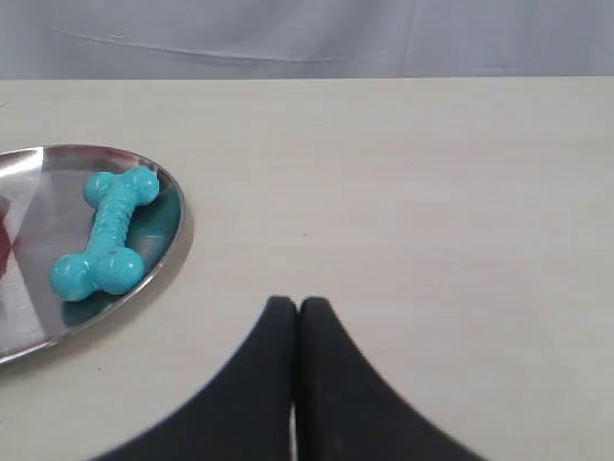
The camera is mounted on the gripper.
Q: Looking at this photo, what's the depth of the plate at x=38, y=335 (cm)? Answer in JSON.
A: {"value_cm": 35.0}
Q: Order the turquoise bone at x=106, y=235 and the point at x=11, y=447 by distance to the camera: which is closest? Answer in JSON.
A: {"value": "point at x=11, y=447"}
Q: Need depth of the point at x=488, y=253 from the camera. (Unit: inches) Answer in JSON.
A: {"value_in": 16.2}
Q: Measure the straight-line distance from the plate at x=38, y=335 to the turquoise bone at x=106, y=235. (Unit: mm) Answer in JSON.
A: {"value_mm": 80}
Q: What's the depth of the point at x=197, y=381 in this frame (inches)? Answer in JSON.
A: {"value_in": 12.8}
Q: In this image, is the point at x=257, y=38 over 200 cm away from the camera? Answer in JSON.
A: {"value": false}
